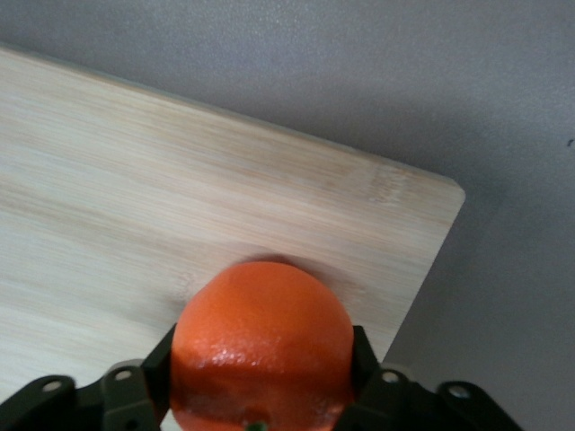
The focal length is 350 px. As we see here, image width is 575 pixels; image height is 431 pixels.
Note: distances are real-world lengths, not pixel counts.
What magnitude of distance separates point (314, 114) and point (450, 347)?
0.139 m

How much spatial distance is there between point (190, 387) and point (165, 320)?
64 millimetres

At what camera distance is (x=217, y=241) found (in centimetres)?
15.3

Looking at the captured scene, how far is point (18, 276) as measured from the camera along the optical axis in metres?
0.168

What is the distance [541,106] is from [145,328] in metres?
0.202

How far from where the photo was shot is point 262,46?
0.135 meters

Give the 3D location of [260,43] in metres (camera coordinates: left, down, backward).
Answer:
(0.011, -0.068, -0.134)

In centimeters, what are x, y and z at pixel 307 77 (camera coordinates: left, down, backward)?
(-0.7, -5.6, -13.8)

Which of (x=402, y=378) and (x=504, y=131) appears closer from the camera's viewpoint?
(x=402, y=378)

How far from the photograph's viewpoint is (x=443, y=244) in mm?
161

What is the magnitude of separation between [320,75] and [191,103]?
0.170 feet

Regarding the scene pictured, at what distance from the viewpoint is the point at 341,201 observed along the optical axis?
5.62 inches

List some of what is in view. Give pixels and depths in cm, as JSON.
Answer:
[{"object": "orange", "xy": [262, 346], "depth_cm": 11.3}, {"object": "pale board", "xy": [162, 207], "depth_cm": 15.0}]

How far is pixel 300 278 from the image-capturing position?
13.6 centimetres

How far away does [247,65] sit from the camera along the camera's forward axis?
13.8 cm

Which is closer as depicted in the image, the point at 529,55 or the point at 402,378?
the point at 402,378

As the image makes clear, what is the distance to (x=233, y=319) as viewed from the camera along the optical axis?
4.63 inches
